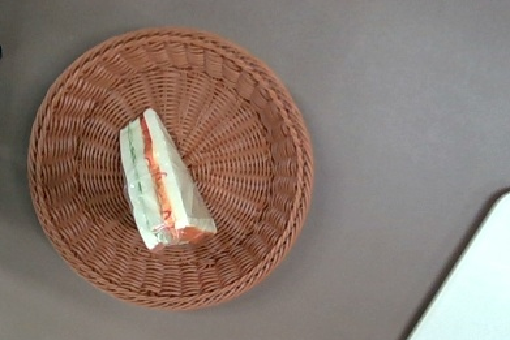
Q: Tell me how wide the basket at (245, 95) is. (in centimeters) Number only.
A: 29.4
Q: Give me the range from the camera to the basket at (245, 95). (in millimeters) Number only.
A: 530
